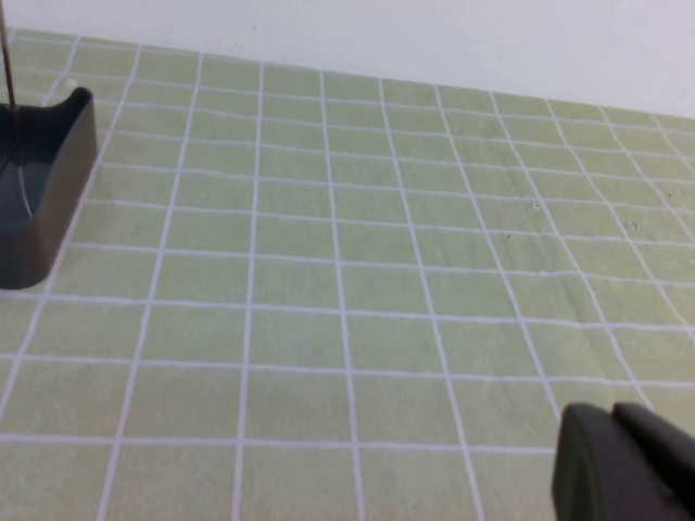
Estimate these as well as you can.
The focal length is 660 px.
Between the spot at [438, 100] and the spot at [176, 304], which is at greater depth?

Probably the spot at [438, 100].

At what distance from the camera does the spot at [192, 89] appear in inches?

18.9 inches or so.

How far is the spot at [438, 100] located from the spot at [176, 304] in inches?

Best guess: 11.8 inches.

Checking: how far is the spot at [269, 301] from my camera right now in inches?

Somewhere near 13.2 inches.

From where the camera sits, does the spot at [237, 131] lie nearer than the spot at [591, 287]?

No

